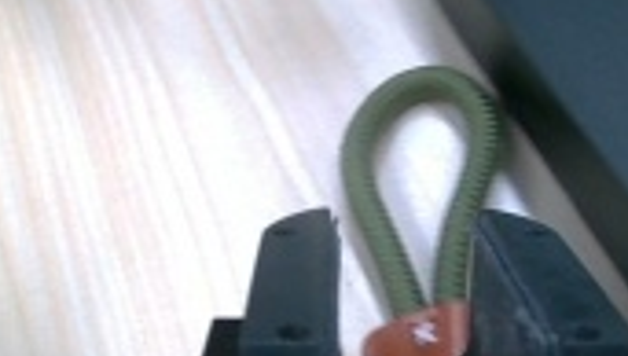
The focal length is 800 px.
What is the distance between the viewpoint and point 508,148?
0.17 m

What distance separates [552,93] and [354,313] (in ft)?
0.19

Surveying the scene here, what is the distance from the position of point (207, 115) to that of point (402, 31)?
5.2 cm

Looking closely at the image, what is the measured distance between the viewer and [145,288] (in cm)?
17.3

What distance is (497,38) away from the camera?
170 millimetres

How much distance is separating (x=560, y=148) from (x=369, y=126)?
43 mm

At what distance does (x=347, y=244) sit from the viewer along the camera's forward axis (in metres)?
0.17

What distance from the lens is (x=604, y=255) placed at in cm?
15.5

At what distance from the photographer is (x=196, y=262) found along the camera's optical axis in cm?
17.5

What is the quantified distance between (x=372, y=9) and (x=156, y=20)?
0.196 feet

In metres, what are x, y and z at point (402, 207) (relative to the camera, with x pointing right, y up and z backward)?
(0.019, -0.007, -0.172)

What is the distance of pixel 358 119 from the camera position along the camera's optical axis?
0.603ft

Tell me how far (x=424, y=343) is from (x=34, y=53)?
15.0cm

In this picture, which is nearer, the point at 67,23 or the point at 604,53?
the point at 604,53

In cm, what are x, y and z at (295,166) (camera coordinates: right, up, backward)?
(-0.4, 0.2, -18.4)

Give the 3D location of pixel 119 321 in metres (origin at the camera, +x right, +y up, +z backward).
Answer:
(-0.041, -0.031, -0.170)

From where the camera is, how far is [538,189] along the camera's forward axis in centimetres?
16.7

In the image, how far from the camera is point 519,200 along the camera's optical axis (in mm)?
167
